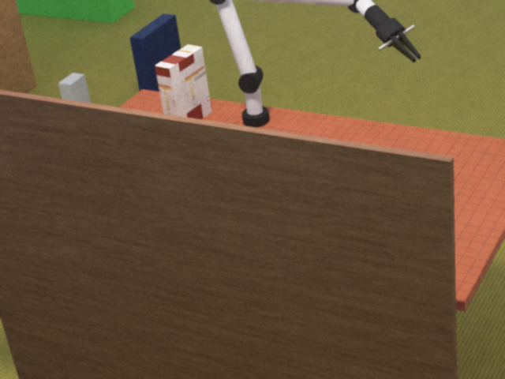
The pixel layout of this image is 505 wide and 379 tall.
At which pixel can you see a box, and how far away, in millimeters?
[184, 84], 3061 millimeters

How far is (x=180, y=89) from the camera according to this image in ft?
10.01

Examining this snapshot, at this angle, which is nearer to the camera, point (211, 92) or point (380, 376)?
point (380, 376)

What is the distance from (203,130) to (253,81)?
802 millimetres

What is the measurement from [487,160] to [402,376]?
2.379 ft

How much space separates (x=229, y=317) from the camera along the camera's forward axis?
2.51 metres

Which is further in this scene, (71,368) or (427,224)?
(71,368)

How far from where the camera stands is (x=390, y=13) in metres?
5.37

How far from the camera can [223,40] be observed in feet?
17.46

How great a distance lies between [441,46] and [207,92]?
2.11 m

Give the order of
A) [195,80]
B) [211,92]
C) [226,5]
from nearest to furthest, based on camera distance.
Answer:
[226,5], [195,80], [211,92]

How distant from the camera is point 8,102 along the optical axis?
8.164ft

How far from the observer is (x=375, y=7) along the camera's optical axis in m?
3.02

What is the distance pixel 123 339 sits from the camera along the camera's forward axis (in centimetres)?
275.1

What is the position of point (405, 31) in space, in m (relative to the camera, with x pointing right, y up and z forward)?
(0.439, 0.450, 2.966)

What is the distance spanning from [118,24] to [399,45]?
118.83 inches

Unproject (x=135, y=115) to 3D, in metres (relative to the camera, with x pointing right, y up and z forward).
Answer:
(-0.261, 0.164, 2.311)

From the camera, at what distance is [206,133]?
2.24 m
